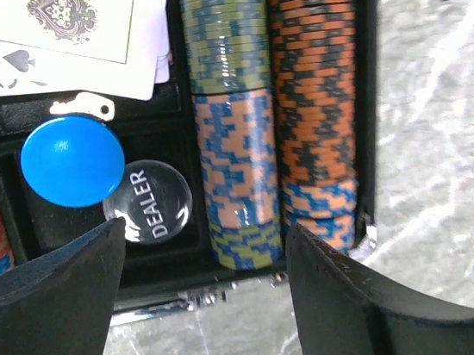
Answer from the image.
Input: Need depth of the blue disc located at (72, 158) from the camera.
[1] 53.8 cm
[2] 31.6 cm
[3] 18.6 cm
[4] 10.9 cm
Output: 3
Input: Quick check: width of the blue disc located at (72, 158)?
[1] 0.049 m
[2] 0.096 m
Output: 1
